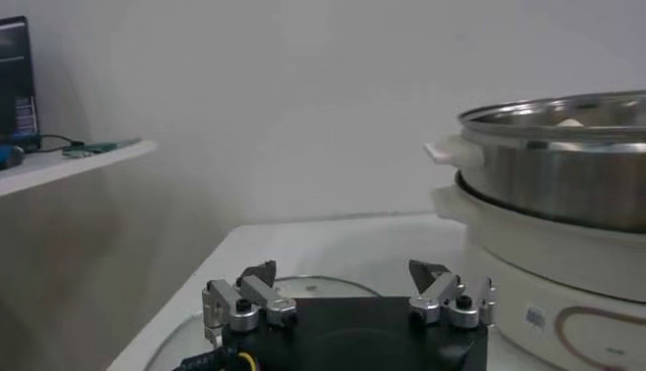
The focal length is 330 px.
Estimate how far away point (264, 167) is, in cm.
70.9
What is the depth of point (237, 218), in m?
0.750
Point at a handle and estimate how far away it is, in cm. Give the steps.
Position in the image: (456, 152)
Edges: (426, 152), (481, 152)
Apparent span = 481 - 426 = 55 px
Real span ~ 5.5 cm
Depth = focal length * real span / apparent span = 330 * 5.5 / 55 = 33.0 cm
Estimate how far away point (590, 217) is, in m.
0.240
